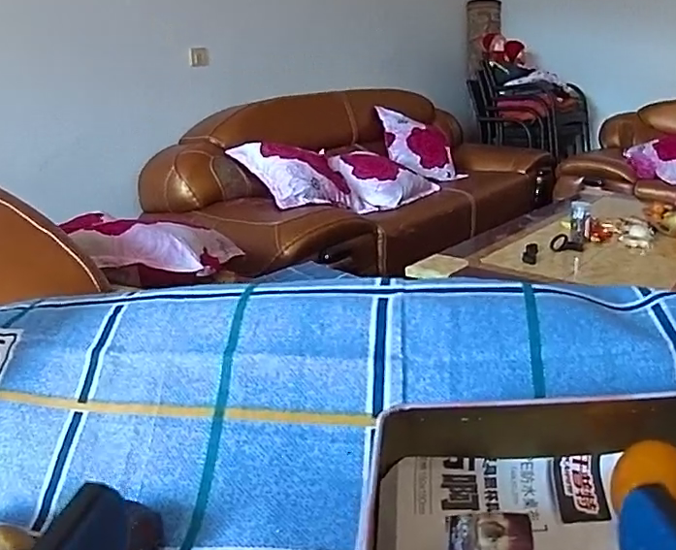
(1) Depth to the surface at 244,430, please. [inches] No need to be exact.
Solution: About 11 inches from the camera.
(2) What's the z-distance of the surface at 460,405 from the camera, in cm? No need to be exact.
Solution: It's 23 centimetres away.
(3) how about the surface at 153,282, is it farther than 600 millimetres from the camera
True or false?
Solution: true
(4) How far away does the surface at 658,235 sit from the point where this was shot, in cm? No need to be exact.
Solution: That's 168 centimetres.
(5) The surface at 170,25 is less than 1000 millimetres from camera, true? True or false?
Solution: false
